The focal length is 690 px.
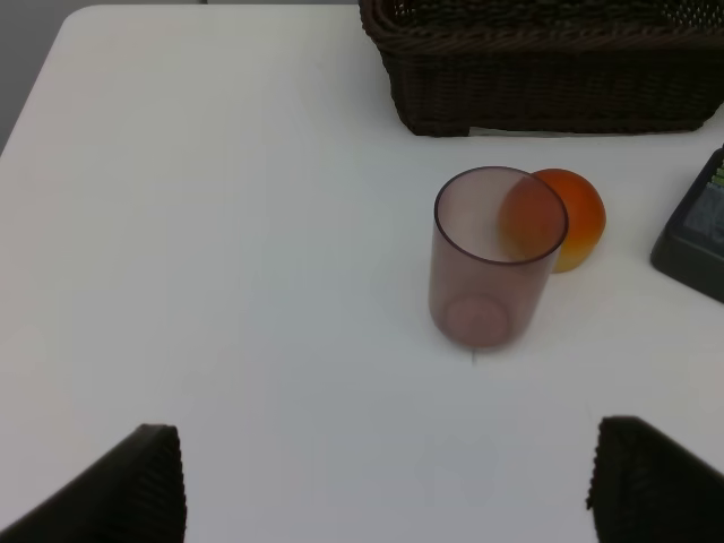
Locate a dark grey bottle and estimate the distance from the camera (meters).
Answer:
(696, 232), 0.426 meters

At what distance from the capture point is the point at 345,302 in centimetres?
45.1

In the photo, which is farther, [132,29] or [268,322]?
[132,29]

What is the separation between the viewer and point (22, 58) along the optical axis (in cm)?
70.0

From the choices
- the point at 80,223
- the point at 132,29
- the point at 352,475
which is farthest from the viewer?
the point at 132,29

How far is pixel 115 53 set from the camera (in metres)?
0.601

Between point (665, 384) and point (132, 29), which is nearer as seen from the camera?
point (665, 384)

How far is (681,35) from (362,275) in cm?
24.8

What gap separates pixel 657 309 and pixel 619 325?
0.095 feet

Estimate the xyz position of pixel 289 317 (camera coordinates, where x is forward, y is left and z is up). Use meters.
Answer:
(0.445, 0.046, -0.032)

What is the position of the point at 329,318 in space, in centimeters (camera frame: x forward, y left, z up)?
(44.4, 2.0, -3.3)

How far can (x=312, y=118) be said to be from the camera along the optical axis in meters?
0.551

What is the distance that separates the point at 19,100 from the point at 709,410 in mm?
699

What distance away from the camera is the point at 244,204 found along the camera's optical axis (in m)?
0.501

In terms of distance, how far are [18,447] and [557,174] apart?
14.47 inches

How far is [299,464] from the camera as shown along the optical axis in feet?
1.275

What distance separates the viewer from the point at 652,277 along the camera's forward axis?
458 mm

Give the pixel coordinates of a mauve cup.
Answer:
(494, 258)

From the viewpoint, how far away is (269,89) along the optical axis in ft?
1.875
